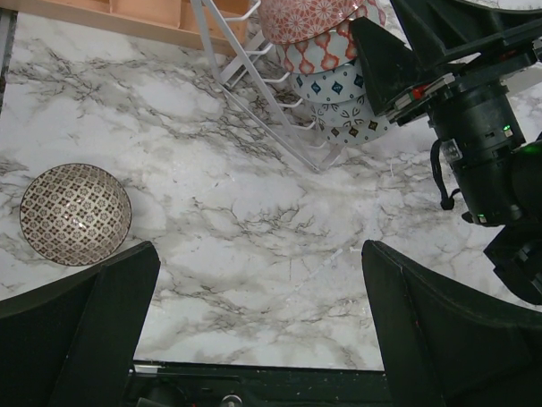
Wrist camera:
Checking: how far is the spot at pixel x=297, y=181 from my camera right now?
I'd say 19.8 inches.
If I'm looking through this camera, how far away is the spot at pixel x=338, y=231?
It's about 20.2 inches away.
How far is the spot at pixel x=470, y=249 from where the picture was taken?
Around 21.8 inches.
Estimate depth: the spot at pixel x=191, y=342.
I'd say 18.5 inches.
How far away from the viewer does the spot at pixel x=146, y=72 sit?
The depth is 18.5 inches.
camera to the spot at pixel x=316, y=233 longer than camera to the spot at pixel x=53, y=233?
yes
